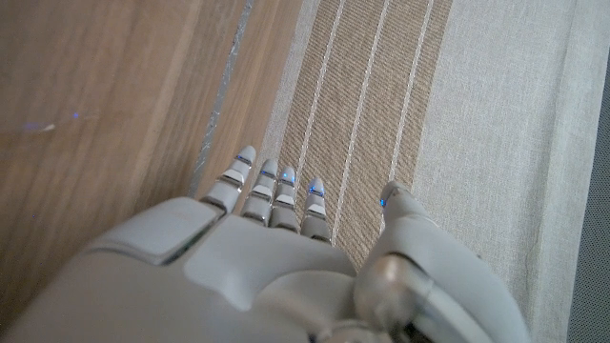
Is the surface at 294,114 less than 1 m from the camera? Yep.
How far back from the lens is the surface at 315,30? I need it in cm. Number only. 52.0
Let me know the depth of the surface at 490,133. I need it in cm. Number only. 52.2
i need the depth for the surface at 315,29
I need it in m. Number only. 0.520
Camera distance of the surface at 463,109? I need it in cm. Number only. 52.3
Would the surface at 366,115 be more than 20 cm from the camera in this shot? Yep.
